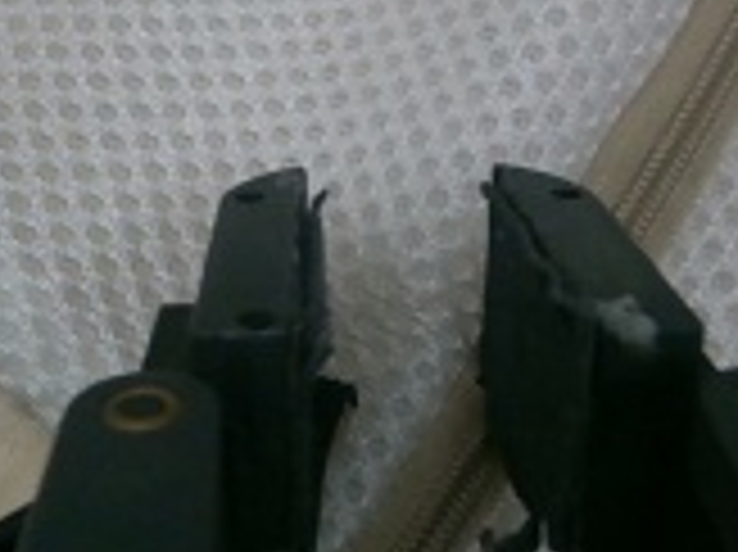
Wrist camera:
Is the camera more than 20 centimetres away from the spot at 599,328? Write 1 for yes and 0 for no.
0
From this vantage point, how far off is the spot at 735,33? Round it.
12 centimetres.
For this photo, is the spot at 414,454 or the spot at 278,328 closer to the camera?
The spot at 278,328.
